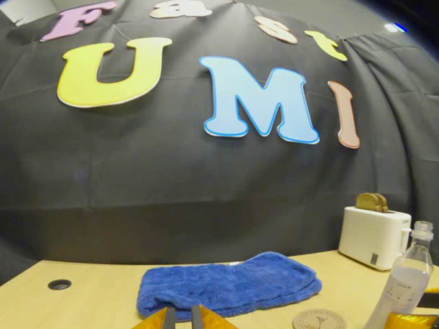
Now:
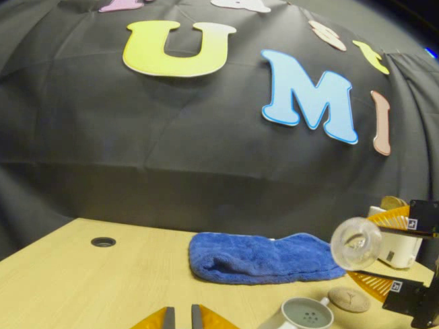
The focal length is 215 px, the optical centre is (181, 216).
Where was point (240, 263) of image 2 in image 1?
[184, 300]
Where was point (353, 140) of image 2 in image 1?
[313, 139]
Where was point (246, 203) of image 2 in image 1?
[201, 228]
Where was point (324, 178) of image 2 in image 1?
[287, 187]
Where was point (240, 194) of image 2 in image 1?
[193, 220]
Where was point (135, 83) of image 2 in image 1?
[71, 119]
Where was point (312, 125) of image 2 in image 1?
[264, 132]
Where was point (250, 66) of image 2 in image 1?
[189, 79]
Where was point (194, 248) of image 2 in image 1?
[142, 286]
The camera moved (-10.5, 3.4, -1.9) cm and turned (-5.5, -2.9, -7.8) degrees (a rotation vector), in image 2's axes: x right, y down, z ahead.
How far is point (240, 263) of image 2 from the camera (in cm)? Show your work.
In image 1: (184, 300)
Lens distortion: too large to triangulate
Depth by eye ≈ 37.8 cm
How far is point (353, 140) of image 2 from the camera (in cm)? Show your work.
In image 1: (313, 139)
Lens distortion: too large to triangulate
Depth by eye ≈ 51.6 cm
